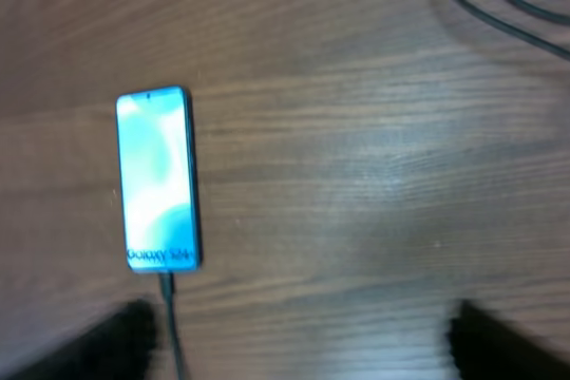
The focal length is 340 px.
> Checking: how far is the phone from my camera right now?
30.2 cm
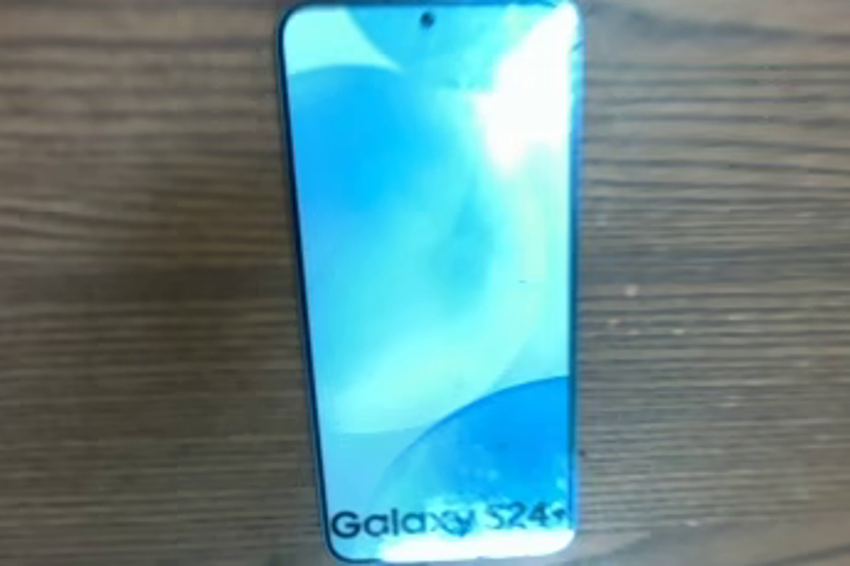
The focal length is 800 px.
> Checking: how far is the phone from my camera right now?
21.7 cm
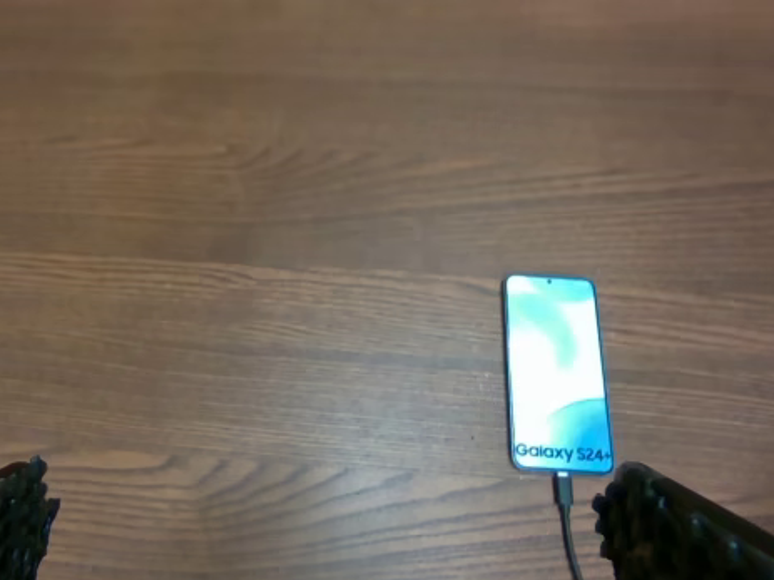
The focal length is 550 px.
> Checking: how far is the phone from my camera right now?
43.1 cm
